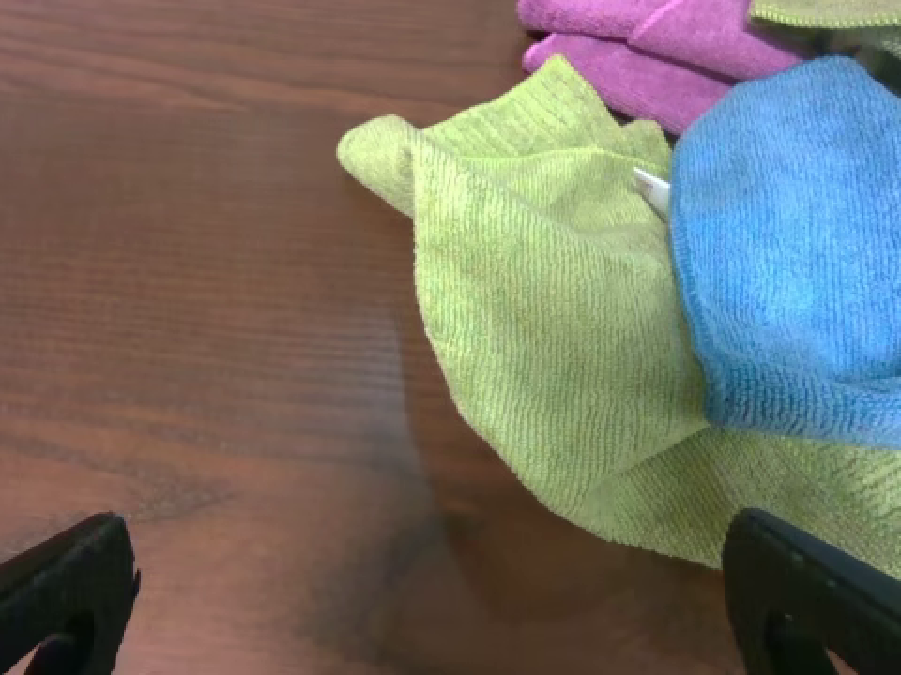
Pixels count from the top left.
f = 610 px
1. Is the robot's tool lined up with the yellow-green cloth at <550, 310>, allowing 2 cm of error? Reply YES or NO.
NO.
2. How far ahead of the fingertips, along the approach axis, is the yellow-green cloth at <550, 310>?
Roughly 8.4 cm.
